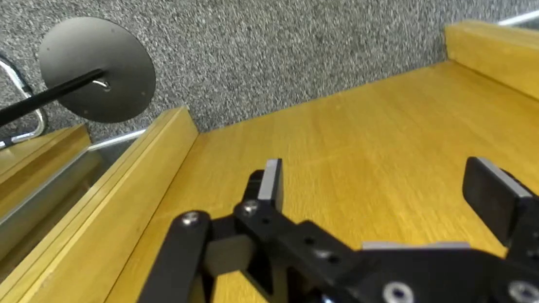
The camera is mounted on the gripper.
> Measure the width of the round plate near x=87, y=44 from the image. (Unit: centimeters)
~35.4 cm.
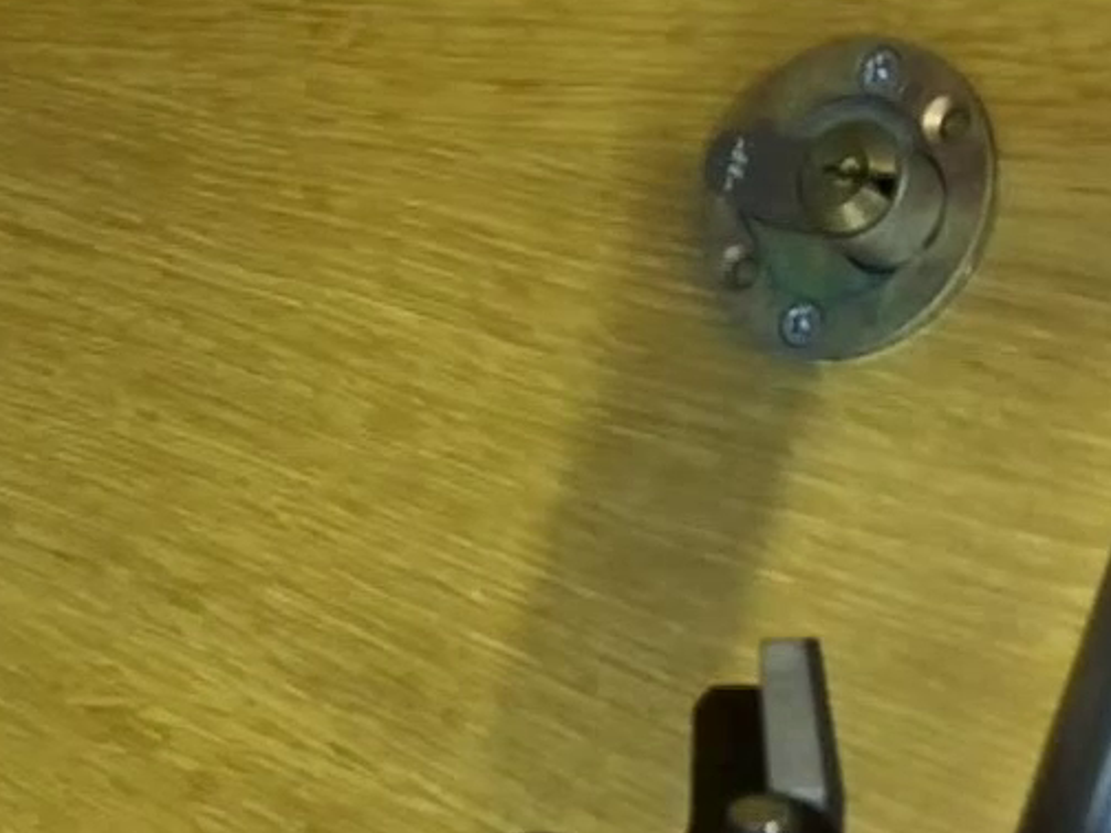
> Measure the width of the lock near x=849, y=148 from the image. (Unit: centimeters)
~4.1 cm.
